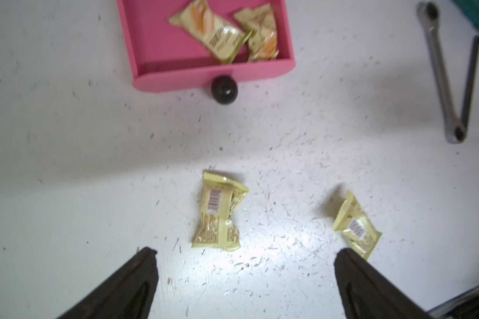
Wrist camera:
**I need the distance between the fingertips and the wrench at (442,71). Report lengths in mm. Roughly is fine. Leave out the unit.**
438

